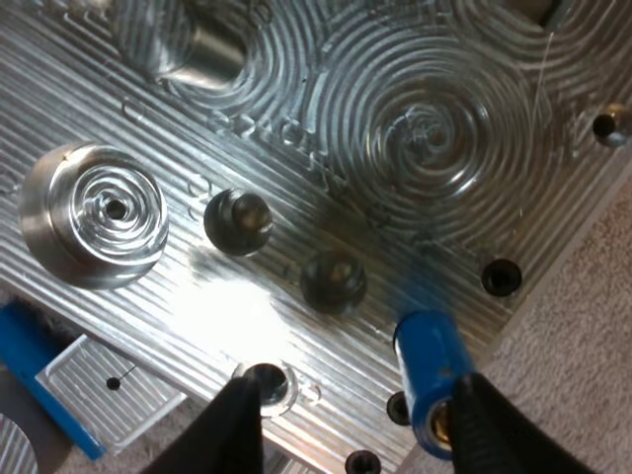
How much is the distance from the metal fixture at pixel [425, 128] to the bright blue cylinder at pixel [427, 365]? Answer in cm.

approx. 6.1 cm

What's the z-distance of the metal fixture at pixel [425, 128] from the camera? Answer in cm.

approx. 15.7 cm

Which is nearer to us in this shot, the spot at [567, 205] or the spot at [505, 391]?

the spot at [567, 205]

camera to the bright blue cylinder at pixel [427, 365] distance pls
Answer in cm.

approx. 13.7 cm

